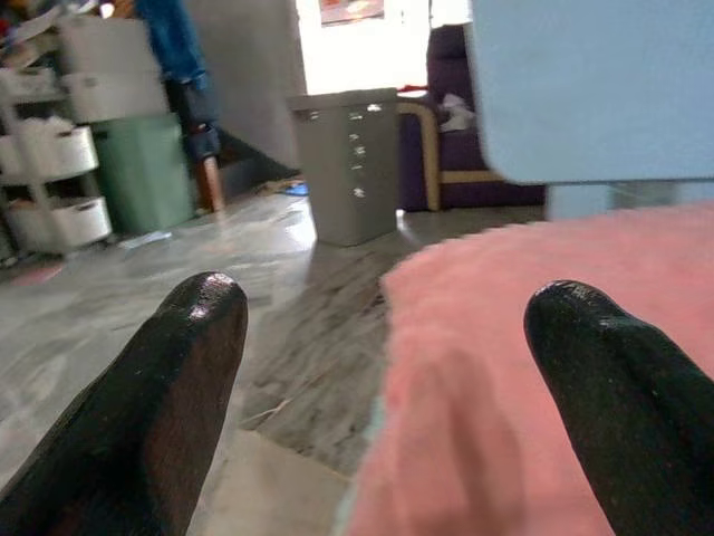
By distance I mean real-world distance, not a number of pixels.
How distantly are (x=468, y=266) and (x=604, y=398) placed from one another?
18.4 cm

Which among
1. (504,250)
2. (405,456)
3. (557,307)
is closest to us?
(557,307)

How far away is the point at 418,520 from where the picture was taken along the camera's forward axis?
0.140 m

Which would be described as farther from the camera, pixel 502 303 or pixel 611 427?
pixel 502 303

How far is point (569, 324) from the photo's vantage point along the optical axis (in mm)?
87

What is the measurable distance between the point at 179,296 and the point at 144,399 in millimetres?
32

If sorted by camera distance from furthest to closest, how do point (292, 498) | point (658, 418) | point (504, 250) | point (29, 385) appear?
point (29, 385), point (292, 498), point (504, 250), point (658, 418)

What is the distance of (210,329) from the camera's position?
81 millimetres

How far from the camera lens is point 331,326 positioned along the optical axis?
3.796 feet

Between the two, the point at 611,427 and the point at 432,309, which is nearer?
the point at 611,427

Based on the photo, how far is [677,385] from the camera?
0.207 feet

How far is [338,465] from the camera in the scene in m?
0.743

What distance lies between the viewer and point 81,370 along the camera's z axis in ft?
3.525

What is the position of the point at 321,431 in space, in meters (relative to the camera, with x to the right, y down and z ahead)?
(-0.072, 0.297, 0.813)

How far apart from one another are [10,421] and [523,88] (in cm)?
110.5

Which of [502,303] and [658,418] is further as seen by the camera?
[502,303]

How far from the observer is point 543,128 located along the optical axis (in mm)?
364

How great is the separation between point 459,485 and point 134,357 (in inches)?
4.52

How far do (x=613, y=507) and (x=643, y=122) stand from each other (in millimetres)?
353

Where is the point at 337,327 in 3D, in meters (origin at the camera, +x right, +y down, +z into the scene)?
(-0.062, 0.156, 1.148)

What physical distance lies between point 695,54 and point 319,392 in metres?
0.783

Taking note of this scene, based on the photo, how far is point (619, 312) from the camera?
8.2 centimetres

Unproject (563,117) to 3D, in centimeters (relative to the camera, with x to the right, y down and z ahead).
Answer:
(16.0, -11.7, 35.8)
